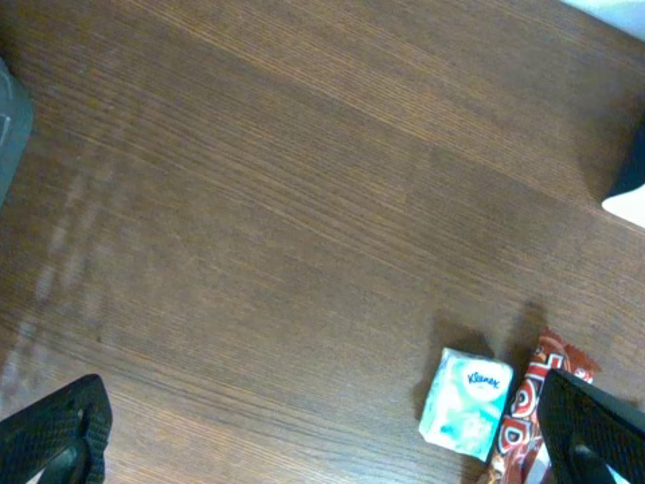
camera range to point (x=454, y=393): 33.0 cm
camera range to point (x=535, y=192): 35.9 cm
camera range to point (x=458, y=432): 33.2 cm
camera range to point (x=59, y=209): 33.9 cm
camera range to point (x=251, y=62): 34.3 cm
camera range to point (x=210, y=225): 34.6 cm
